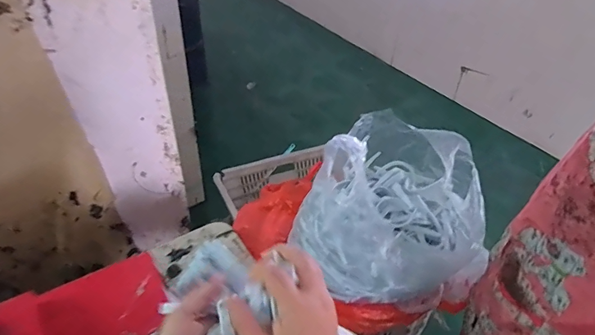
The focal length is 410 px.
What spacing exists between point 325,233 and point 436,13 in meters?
2.37

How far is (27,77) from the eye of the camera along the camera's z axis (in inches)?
27.19

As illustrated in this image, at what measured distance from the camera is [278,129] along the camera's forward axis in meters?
2.37

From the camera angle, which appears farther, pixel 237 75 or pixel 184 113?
pixel 237 75

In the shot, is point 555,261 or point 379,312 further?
point 379,312

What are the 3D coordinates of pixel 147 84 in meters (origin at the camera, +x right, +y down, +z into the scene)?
(-0.306, -0.170, 0.828)

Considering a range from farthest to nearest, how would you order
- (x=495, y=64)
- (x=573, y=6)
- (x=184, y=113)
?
(x=495, y=64) → (x=573, y=6) → (x=184, y=113)

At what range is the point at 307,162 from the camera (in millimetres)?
1340

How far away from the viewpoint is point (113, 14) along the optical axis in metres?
0.71

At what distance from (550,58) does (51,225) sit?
7.741ft

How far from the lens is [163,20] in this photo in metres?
1.31

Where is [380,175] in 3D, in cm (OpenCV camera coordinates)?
(17.9, 1.6, 88.0)

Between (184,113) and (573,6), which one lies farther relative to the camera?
(573,6)

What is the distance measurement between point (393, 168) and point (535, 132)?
5.599ft

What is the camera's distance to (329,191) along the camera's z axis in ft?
2.49

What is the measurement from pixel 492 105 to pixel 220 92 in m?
1.61

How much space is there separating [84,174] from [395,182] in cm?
64.2

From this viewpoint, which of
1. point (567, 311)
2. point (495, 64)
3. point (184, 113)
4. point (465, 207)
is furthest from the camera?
point (495, 64)

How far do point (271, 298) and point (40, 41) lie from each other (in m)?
0.60

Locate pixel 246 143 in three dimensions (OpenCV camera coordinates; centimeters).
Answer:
(-29.3, -13.6, 232.1)

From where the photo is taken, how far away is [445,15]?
259.1cm

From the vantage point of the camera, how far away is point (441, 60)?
2647 millimetres

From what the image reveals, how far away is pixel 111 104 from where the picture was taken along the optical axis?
80.9cm
